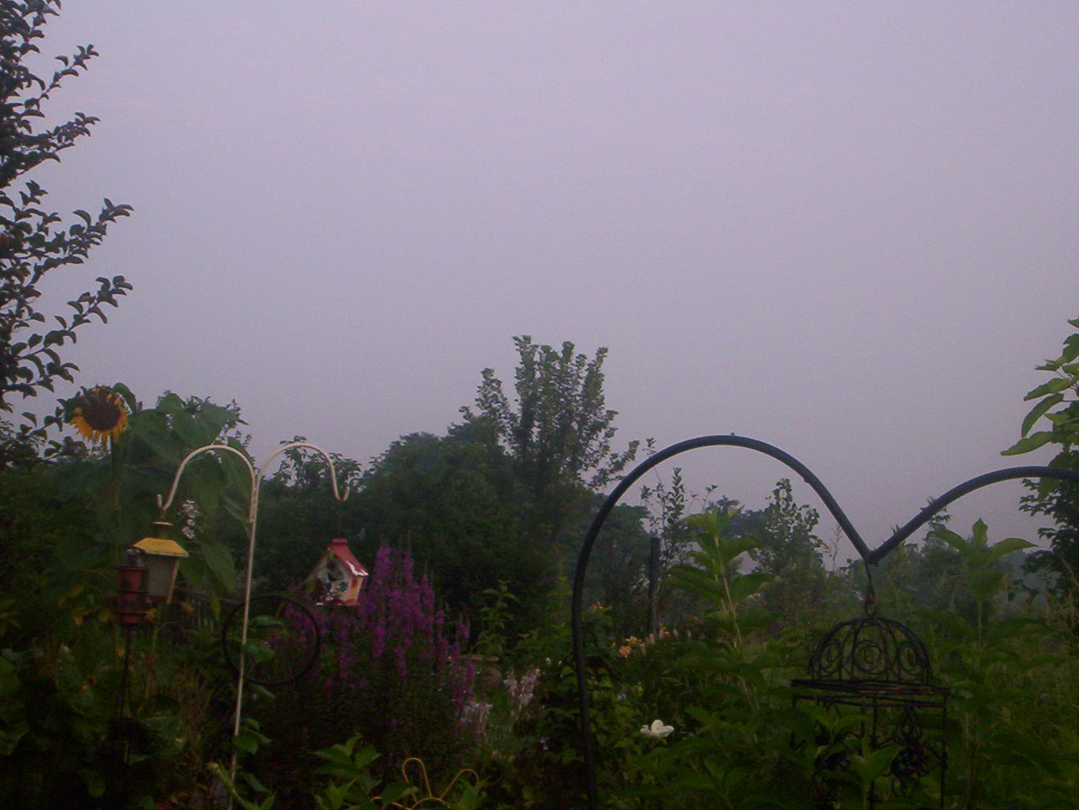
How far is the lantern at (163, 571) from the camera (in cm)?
570.0
